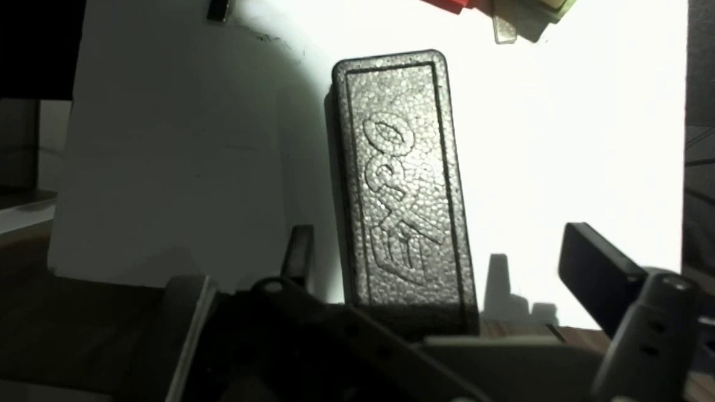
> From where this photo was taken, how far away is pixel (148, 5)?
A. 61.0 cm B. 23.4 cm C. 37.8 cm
B. 23.4 cm
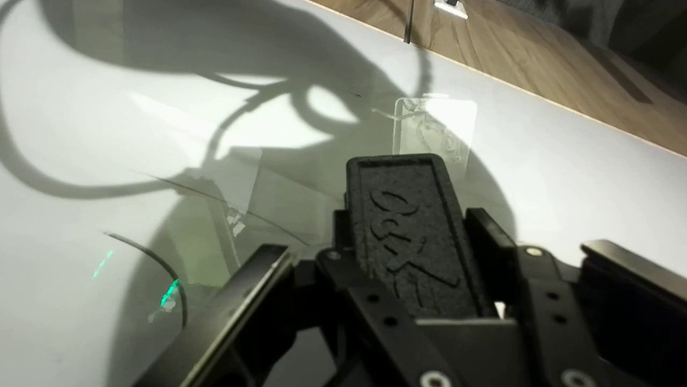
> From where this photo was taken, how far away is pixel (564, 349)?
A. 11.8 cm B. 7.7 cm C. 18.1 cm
B. 7.7 cm
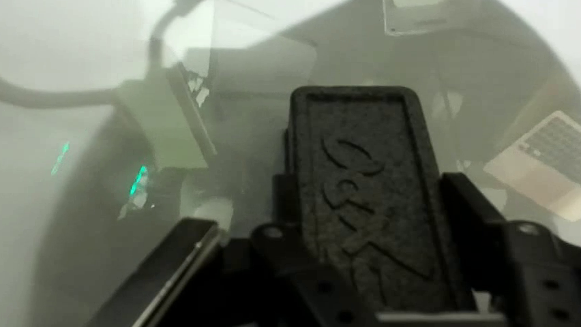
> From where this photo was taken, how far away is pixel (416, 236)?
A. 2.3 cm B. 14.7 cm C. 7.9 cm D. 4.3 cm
B. 14.7 cm
